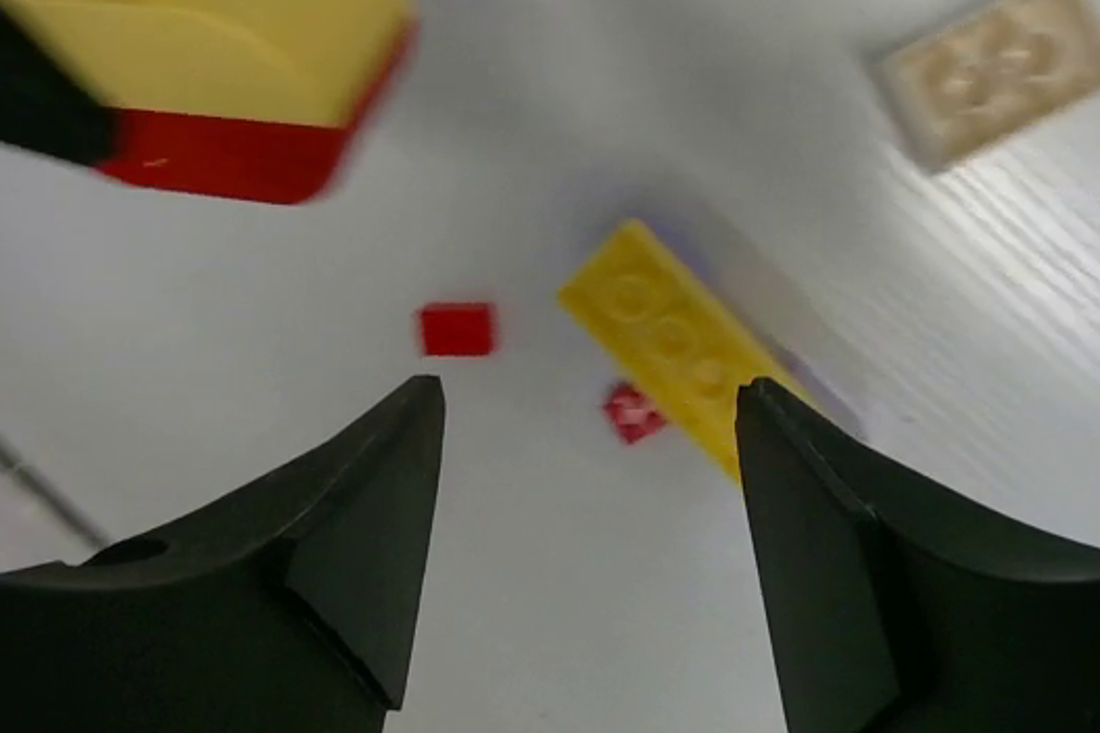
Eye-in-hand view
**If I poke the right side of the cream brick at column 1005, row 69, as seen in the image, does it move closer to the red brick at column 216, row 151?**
yes

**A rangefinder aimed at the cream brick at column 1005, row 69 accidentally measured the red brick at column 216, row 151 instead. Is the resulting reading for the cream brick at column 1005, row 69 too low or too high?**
too low

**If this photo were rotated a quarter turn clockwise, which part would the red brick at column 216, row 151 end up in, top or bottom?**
top

